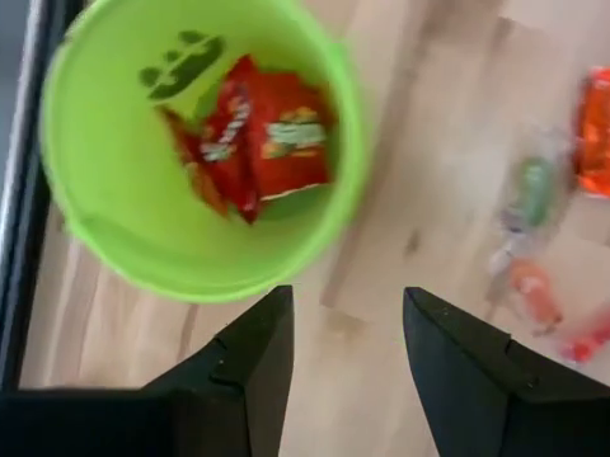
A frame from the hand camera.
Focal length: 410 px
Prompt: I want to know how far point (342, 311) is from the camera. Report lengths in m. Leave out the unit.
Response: 0.308

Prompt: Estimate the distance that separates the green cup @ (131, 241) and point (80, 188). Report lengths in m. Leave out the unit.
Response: 0.036

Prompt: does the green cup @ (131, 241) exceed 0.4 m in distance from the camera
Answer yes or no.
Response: No

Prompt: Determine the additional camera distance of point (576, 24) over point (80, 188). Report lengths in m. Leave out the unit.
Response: 0.041

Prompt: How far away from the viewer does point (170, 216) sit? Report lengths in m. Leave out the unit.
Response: 0.253

